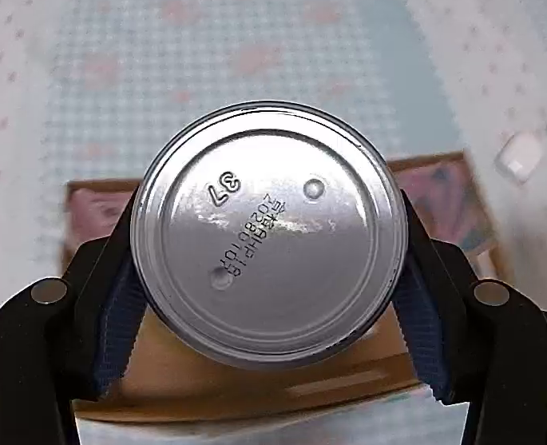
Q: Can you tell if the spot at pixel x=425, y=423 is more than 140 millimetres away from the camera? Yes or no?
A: yes
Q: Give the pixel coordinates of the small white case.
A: x=521, y=157
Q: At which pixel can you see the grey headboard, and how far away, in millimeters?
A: This image doesn't seem to have a grey headboard in it.
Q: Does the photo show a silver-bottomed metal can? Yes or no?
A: yes
